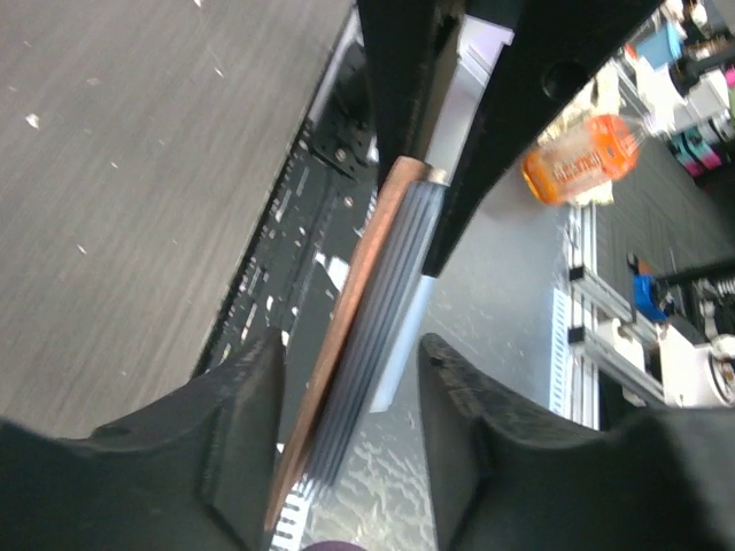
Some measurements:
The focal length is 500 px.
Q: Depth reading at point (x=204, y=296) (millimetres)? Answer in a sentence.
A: I'd estimate 416 mm.
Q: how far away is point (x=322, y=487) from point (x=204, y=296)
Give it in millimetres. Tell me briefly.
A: Approximately 315 mm.
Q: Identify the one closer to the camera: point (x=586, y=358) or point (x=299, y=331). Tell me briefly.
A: Looks like point (x=299, y=331).
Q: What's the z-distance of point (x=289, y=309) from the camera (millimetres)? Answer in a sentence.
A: It's roughly 465 mm from the lens.
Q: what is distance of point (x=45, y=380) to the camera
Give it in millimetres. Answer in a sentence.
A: It's roughly 326 mm from the lens.
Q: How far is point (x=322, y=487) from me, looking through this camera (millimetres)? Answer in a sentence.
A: Point (x=322, y=487) sits about 129 mm away.
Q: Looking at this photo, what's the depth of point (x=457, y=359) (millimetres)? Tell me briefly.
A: Roughly 113 mm.
